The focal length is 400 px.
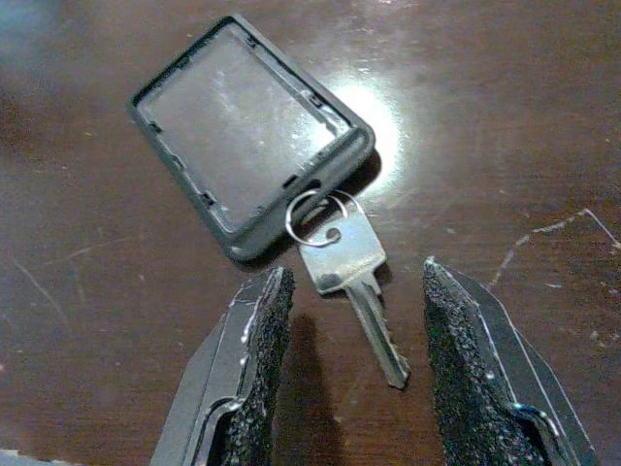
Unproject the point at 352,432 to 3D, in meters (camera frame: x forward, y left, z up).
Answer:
(0.110, -0.011, -0.057)

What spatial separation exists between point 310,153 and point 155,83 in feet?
0.303

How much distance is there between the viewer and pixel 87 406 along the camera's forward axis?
13.9cm

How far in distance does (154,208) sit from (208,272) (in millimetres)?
40

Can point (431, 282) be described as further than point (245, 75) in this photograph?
No

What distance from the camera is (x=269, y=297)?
9.0 centimetres

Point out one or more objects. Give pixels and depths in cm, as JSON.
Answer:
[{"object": "silver key", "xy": [353, 263], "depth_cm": 12.4}, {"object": "black rectangular tag", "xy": [248, 135], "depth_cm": 16.0}]

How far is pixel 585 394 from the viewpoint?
100mm

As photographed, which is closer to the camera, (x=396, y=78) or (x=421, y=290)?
(x=421, y=290)

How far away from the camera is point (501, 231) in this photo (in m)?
0.121

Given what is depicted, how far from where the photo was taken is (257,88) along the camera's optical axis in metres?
0.168

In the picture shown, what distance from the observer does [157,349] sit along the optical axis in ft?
0.459

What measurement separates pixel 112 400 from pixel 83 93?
15.0 cm

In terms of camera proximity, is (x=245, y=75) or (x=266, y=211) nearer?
(x=266, y=211)

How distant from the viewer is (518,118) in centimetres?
13.4

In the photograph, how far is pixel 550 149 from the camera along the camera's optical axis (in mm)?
126

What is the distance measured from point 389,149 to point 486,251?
5.0 centimetres

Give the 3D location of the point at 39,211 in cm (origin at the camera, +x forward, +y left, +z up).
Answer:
(18.1, 12.5, 0.8)
